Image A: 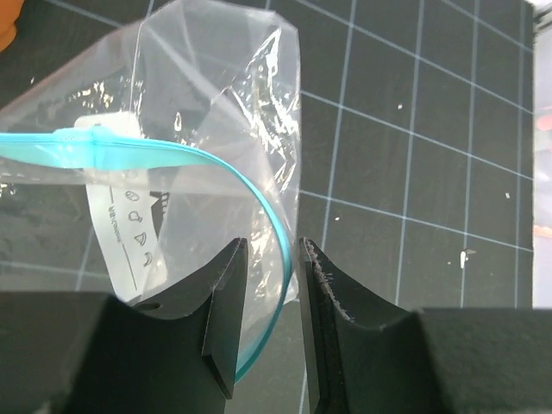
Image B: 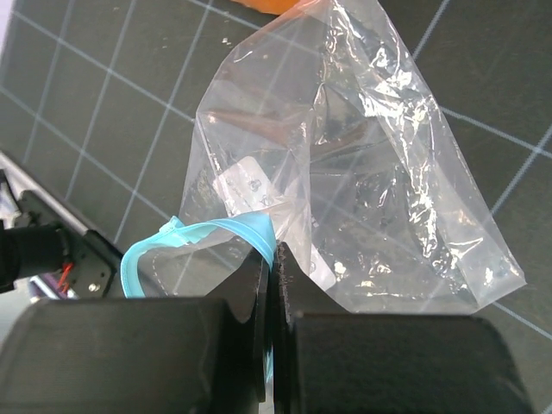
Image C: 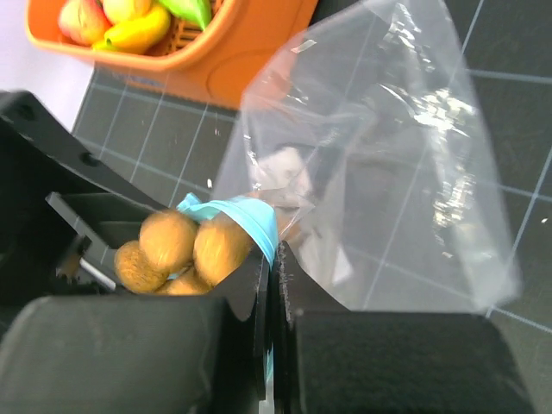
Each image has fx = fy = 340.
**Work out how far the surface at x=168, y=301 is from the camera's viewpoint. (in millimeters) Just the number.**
34

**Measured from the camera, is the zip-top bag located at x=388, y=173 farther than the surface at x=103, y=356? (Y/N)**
Y

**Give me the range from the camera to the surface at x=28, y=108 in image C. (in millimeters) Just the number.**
153

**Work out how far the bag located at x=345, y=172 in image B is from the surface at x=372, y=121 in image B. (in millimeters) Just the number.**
47

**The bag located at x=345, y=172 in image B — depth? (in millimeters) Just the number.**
289

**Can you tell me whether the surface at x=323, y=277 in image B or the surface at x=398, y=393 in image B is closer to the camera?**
surface at x=398, y=393 in image B

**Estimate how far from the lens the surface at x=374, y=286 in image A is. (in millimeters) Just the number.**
370

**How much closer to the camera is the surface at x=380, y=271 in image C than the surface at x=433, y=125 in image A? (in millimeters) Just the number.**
81

